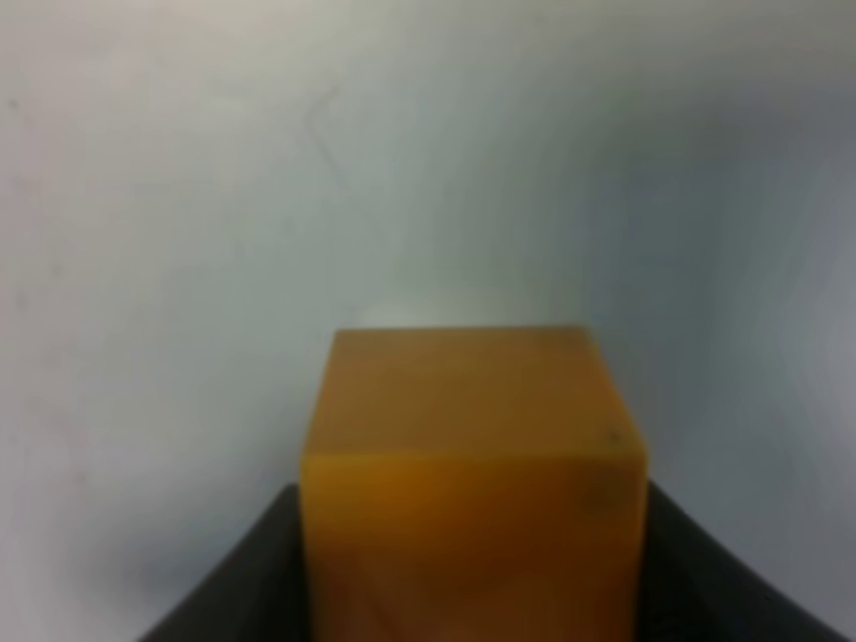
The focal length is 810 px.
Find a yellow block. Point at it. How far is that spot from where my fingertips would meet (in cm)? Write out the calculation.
Where the fingertips would meet: pixel (447, 525), depth ~ 12.0 cm
Yellow block: pixel (474, 484), depth ~ 10.2 cm
Forward = object depth - fingertip depth = 10.2 - 12.0 = -1.8 cm
Right of the fingertips ~ 0.3 cm
Down from the fingertips ~ -1.0 cm
Distance = sqrt(forward**2 + right**2 + down**2) = sqrt((-1.8)**2 + 0.3**2 + (-1.0)**2) = 2.1 cm
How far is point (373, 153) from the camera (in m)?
0.125
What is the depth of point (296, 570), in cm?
10.3
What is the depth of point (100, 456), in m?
0.140
